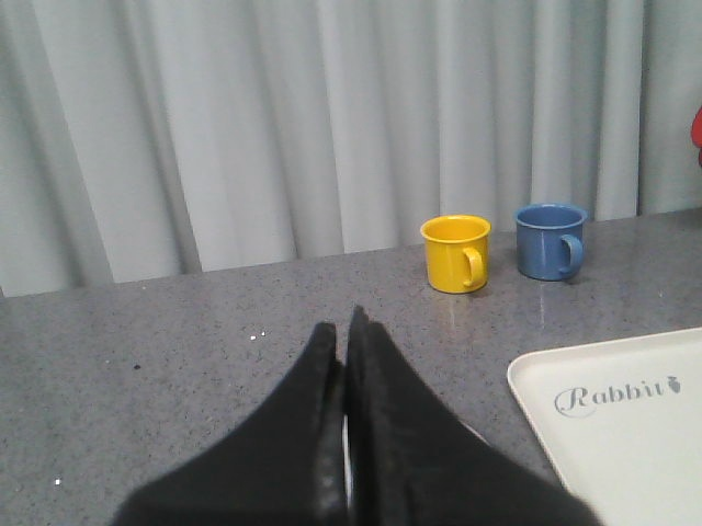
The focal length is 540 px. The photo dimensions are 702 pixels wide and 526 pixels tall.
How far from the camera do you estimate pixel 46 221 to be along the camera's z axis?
69.9 centimetres

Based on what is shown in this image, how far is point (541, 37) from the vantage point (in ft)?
2.128

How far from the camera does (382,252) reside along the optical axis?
729mm

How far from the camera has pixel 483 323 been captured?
54.0 centimetres

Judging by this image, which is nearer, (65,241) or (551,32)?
(551,32)

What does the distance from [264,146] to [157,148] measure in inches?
5.44

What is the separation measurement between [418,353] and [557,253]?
0.202 metres

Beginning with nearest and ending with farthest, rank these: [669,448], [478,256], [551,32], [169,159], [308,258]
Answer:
[669,448] < [478,256] < [551,32] < [169,159] < [308,258]

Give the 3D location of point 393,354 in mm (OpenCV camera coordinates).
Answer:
(8, 22, 102)

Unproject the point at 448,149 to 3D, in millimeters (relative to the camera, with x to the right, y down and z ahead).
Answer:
(124, -115, 693)

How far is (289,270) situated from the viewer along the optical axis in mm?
712

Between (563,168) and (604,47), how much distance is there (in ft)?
0.500

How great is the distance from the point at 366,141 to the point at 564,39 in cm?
26.2

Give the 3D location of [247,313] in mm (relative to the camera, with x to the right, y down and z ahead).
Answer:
(-120, 86, 616)

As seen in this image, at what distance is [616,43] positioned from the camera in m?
0.657

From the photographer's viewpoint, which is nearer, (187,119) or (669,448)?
(669,448)

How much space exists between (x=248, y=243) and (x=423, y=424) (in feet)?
2.205

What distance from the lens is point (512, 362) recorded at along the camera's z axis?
0.478 meters

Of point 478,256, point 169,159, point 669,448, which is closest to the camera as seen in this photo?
point 669,448

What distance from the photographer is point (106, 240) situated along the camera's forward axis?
2.336ft

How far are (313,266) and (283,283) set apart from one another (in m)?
0.053

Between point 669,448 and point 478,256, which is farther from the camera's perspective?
point 478,256

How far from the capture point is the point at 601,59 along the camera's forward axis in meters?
0.675
